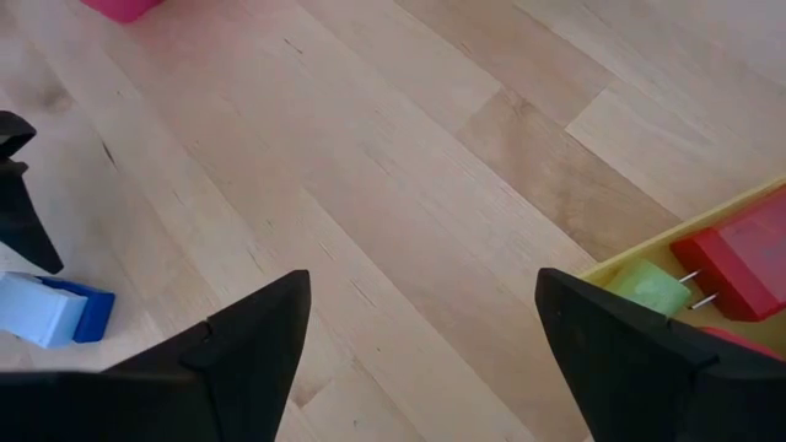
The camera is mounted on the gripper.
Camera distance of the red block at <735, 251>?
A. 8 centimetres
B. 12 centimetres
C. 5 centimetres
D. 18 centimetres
D
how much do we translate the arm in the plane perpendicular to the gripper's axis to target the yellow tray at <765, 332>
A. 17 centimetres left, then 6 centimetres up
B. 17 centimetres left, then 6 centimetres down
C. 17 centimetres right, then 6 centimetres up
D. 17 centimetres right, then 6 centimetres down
D
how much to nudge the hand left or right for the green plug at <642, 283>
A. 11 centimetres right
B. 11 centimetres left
A
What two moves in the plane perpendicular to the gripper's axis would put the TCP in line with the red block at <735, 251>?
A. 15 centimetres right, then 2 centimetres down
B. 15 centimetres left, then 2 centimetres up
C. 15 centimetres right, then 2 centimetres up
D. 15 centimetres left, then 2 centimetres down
A
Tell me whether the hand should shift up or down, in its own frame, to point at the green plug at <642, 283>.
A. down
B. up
A
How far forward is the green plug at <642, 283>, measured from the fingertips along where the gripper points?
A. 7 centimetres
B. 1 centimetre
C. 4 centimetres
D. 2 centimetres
A
